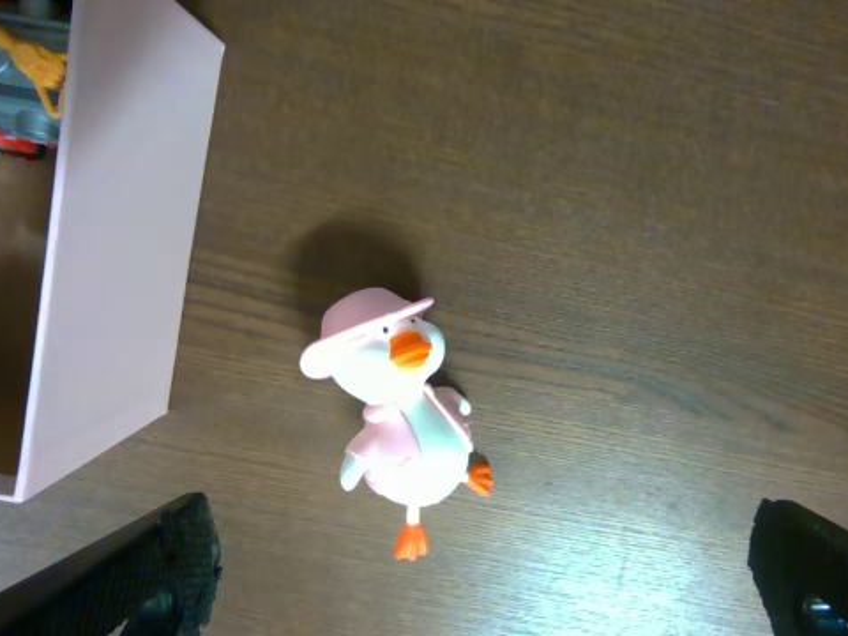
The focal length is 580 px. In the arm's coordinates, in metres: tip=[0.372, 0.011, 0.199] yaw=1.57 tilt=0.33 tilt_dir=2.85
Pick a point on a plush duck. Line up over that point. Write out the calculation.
Plush duck: at (377, 350)
Spot straight below the gripper: (453, 339)
Gap right in the image: about -0.035 m
Gap up in the image: about 0.003 m
Image right, in the arm's axes = (cos(yaw), sin(yaw)) = (cos(1.57), sin(1.57)) = (0.001, 1.000)
Image up, in the arm's axes = (-sin(yaw), cos(yaw)) = (-1.000, 0.001)
Move = gap right * image right + gap up * image up = -0.035 * (0.001, 1.000) + 0.003 * (-1.000, 0.001) = (-0.003, -0.035) m
New position = tip + move = (0.372, 0.011) + (-0.003, -0.035) = (0.369, -0.024) m
Length of the move = sqrt((-0.003)^2 + (-0.035)^2) = 0.035 m
Already lined up (within 0.02 m)? 0.035 >= 0.02, so no
